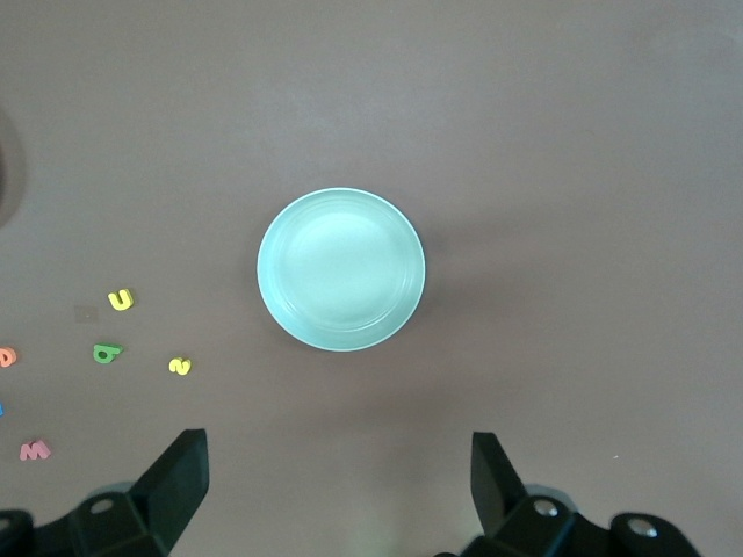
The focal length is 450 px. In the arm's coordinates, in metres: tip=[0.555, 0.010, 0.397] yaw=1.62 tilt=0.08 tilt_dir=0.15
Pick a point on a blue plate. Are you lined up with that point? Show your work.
Blue plate: pixel (341, 261)
Where the gripper would land: (359, 264)
Offset right in the picture ≈ -0.021 m
Offset up in the picture ≈ 0.004 m
Picture right, in the arm's axes = (cos(yaw), sin(yaw)) = (cos(1.62), sin(1.62)) = (-0.049, 0.999)
Picture up, in the arm's axes = (-sin(yaw), cos(yaw)) = (-0.999, -0.049)
Move = offset right × picture right + offset up × picture up = -0.021 × (-0.049, 0.999) + 0.004 × (-0.999, -0.049) = (-0.003, -0.021) m
Goal = tip + move = (0.555, 0.010) + (-0.003, -0.021) = (0.552, -0.011) m
Distance to move = √((-0.003)² + (-0.021)²) = 0.021 m
Lined up (within 0.02 m)? 0.021 ≥ 0.02, so no
